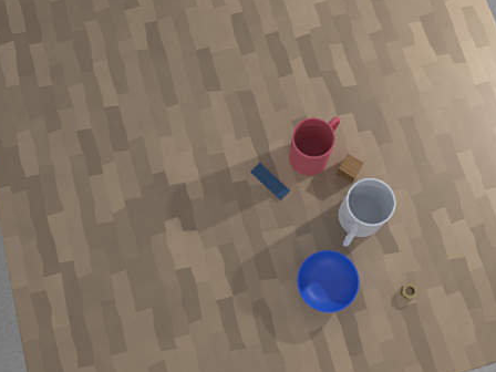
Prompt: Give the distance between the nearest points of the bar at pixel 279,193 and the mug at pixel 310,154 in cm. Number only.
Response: 3.7

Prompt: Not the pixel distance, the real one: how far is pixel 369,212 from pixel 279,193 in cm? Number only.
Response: 17.1

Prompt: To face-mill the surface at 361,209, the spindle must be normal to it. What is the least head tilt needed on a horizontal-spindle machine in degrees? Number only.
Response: 90

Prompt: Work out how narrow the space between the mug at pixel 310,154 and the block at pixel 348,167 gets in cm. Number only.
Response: 2.4

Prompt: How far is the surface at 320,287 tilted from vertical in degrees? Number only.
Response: 90

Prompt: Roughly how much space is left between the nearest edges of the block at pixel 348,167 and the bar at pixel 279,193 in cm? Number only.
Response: 9.3

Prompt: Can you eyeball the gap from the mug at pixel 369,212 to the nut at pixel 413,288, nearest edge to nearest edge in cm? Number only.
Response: 10.8

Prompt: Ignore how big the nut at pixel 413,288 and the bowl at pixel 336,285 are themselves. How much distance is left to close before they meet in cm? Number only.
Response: 8.3

